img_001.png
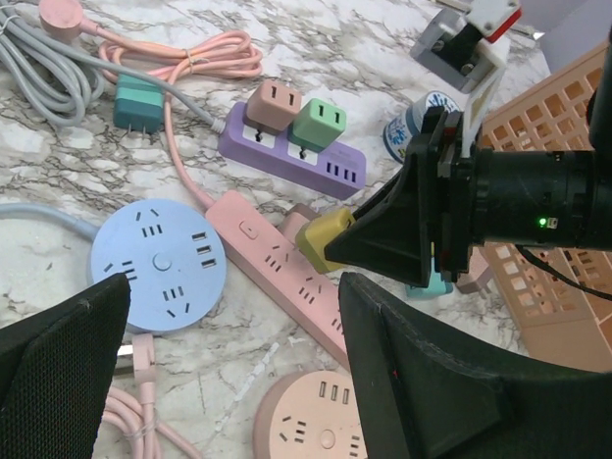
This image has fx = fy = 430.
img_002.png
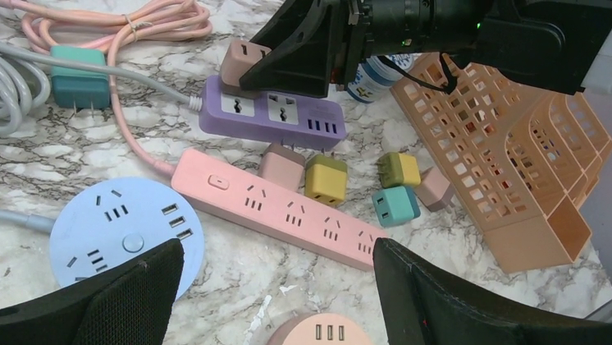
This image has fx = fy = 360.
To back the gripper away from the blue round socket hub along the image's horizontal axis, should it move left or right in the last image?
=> right
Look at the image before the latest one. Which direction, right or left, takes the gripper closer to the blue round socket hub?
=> left
